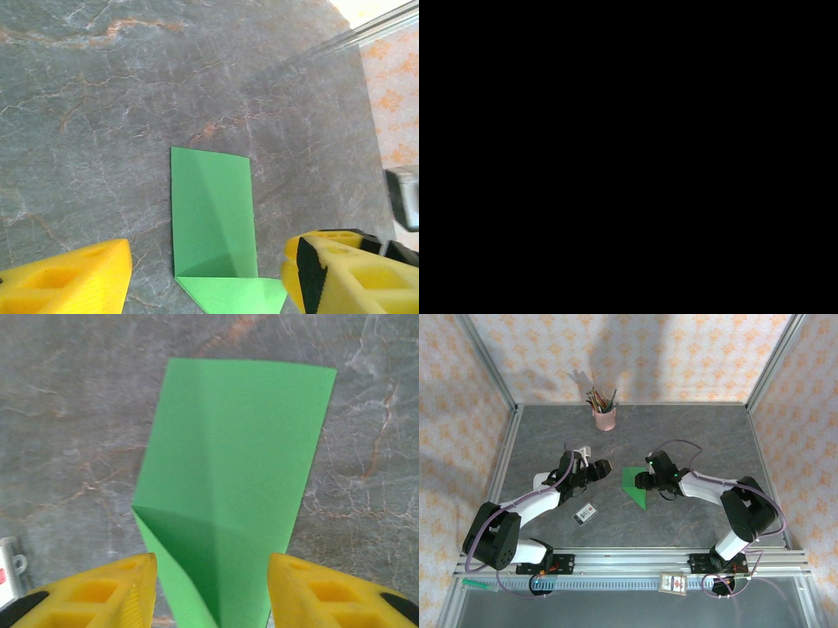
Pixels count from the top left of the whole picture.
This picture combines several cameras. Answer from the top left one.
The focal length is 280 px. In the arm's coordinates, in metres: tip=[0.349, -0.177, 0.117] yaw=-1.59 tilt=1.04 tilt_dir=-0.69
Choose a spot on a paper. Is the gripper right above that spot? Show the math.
Paper: pixel (211, 211)
Going straight down, the gripper lands at: (88, 243)
Offset right in the picture ≈ 0.104 m
Offset up in the picture ≈ 0.023 m
Picture right, in the arm's axes = (cos(yaw), sin(yaw)) = (cos(-1.59), sin(-1.59)) = (-0.019, -1.000)
Picture up, in the arm's axes = (-sin(yaw), cos(yaw)) = (1.000, -0.019)
Move = offset right × picture right + offset up × picture up = 0.104 × (-0.019, -1.000) + 0.023 × (1.000, -0.019) = (0.021, -0.104) m
Goal = tip + move = (0.349, -0.177) + (0.021, -0.104) = (0.370, -0.281) m
Distance to move = √(0.021² + (-0.104)²) = 0.106 m
Lined up (within 0.02 m)? 0.106 ≥ 0.02, so no
